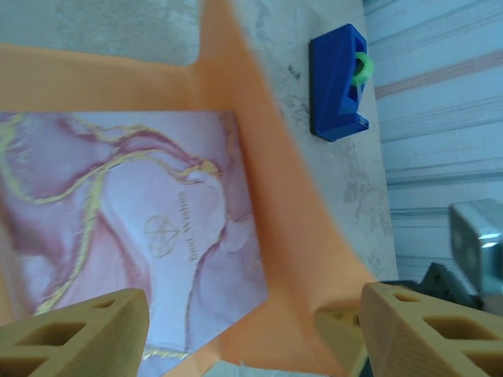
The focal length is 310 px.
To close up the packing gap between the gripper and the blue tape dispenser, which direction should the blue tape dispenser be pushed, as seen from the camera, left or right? left
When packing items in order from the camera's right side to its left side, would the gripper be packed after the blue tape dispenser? yes
